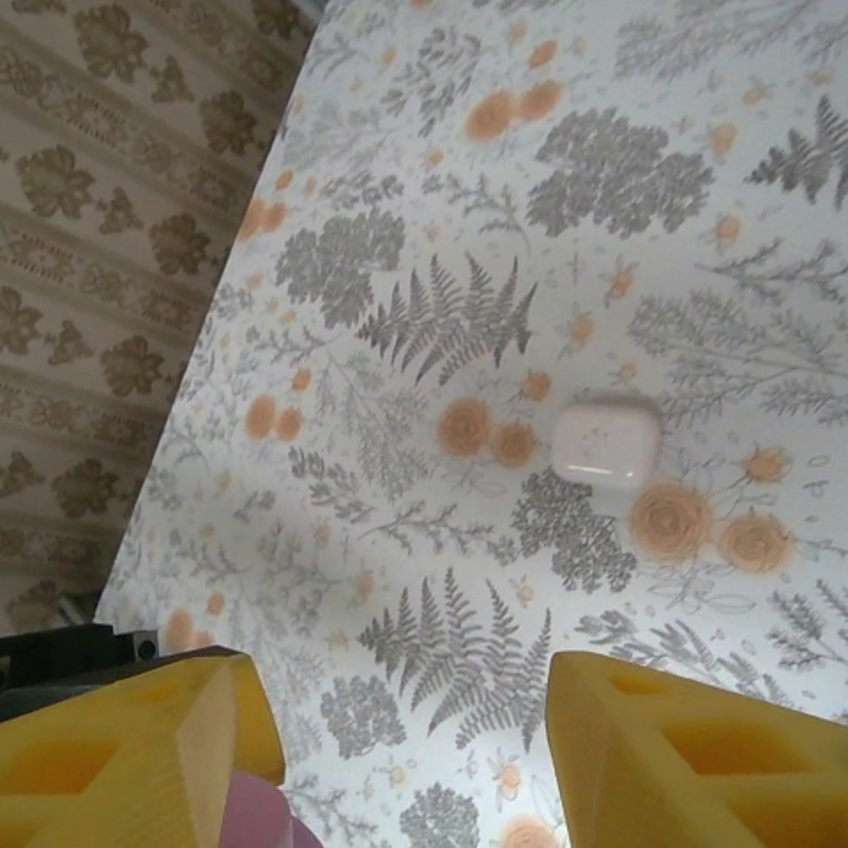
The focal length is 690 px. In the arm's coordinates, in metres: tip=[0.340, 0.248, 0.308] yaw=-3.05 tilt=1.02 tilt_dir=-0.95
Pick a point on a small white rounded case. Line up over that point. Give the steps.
Small white rounded case: pixel (605, 440)
Going straight down, the gripper lands at: (811, 686)
Error right in the picture ~ -0.067 m
Error up in the picture ~ 0.127 m
Picture right, in the arm's axes = (cos(yaw), sin(yaw)) = (cos(-3.05), sin(-3.05)) = (-0.996, -0.091)
Picture up, in the arm's axes = (-sin(yaw), cos(yaw)) = (0.091, -0.996)
Move = error right * picture right + error up * picture up = -0.067 * (-0.996, -0.091) + 0.127 * (0.091, -0.996) = (0.078, -0.120) m
Goal = tip + move = (0.340, 0.248) + (0.078, -0.120) = (0.418, 0.128) m
Distance to move = sqrt(0.078**2 + (-0.120)**2) = 0.143 m
Lined up to begin with (within 0.02 m)? 0.143 >= 0.02, so no
